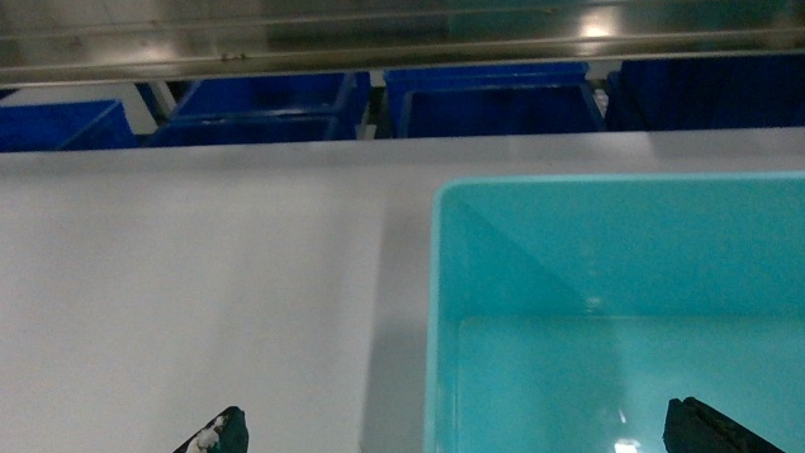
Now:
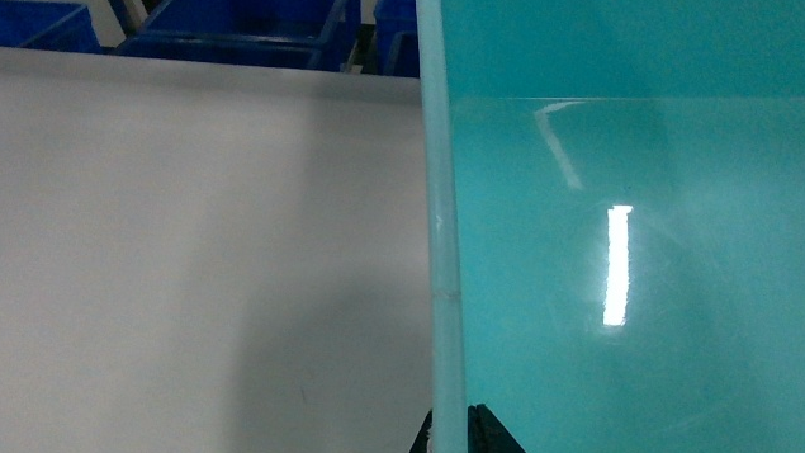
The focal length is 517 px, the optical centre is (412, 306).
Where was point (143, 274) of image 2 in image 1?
[196, 345]
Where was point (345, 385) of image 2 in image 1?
[393, 435]
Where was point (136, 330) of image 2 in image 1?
[193, 399]
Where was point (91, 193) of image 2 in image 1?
[144, 274]
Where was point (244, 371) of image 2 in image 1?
[296, 429]
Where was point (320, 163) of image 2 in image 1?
[349, 226]
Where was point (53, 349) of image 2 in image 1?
[119, 423]
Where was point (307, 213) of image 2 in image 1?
[342, 274]
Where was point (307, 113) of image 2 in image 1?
[333, 181]
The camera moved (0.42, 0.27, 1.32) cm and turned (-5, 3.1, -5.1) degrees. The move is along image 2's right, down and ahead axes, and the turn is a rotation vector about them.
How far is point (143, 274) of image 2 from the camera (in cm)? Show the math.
Same point in image 1: (196, 345)
Lens distortion: small
Corrected for the turn = (196, 345) rotated by (5, -3.1, 5.1) degrees = (162, 279)
Disparity in x = 162 - 143 = 19 px
Pixels from centre = 162 - 412 = -250 px
Depth = (focal length * move right - pixels from centre * move ahead) / disparity = (517 * 0.42 - (-250) * 1.32) / 19 = (217.14 - (-330)) / 19 = 547.14 / 19 = 28.8 cm
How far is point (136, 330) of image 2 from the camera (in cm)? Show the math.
Same point in image 1: (193, 399)
Lens distortion: small
Corrected for the turn = (193, 399) rotated by (5, -3.1, 5.1) degrees = (156, 334)
Disparity in x = 156 - 136 = 20 px
Pixels from centre = 156 - 412 = -256 px
Depth = (focal length * move right - pixels from centre * move ahead) / disparity = (517 * 0.42 - (-256) * 1.32) / 20 = (217.14 - (-337.92)) / 20 = 555.06 / 20 = 27.8 cm
